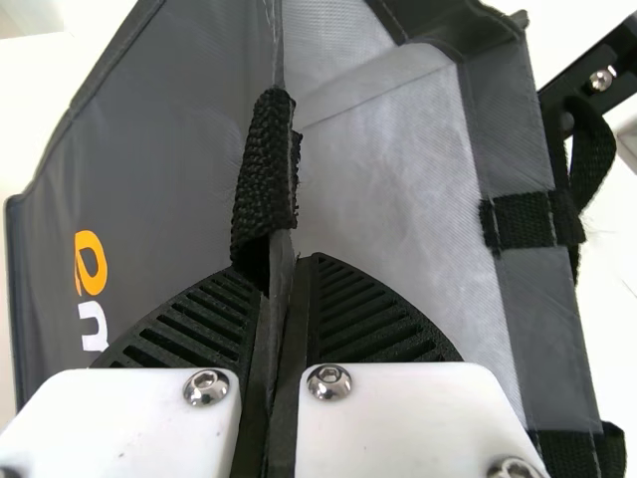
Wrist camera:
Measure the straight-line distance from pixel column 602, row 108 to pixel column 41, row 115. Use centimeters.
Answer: Best guess: 66.7 centimeters.
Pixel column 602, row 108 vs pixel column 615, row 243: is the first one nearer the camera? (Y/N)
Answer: Y.
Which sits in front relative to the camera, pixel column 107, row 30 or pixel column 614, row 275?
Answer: Pixel column 614, row 275 is closest.
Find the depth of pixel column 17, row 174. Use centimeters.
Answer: Depth: 50.3 centimeters.
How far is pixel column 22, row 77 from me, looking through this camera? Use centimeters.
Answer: That's 57.0 centimeters.
